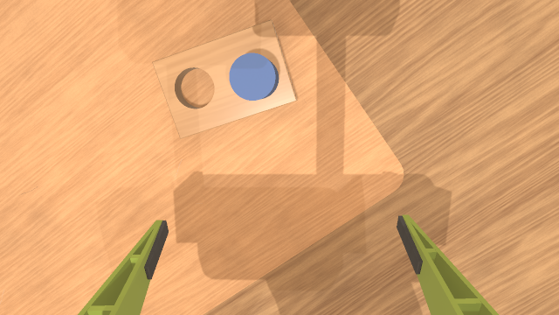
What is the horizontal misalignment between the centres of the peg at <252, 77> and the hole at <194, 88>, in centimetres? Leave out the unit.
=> 3.7
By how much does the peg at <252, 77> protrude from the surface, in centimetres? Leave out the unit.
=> 2.6
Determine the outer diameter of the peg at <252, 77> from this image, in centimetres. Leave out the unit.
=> 2.3
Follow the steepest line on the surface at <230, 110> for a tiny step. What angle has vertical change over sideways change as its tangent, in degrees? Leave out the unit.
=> 0
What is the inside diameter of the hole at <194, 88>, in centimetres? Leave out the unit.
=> 2.3
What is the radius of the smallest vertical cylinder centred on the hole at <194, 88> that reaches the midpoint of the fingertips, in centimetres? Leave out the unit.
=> 8.1
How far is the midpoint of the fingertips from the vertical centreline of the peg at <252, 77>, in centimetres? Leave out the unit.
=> 6.9
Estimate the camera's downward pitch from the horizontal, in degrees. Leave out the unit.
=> 79
